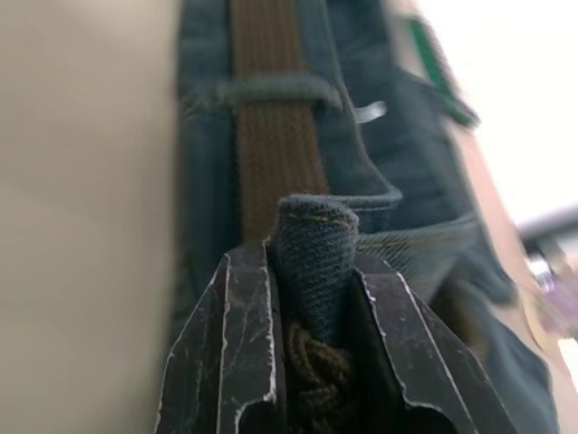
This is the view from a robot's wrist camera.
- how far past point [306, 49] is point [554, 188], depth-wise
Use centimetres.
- 64.6 centimeters
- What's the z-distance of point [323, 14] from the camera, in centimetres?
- 21.3 centimeters
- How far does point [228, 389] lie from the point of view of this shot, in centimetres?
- 5.7 centimeters
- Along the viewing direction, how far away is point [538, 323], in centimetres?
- 50.6 centimeters
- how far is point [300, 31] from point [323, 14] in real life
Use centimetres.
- 1.9 centimeters
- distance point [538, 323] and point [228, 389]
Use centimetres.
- 52.0 centimeters
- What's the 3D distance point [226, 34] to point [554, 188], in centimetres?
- 79.1 centimeters
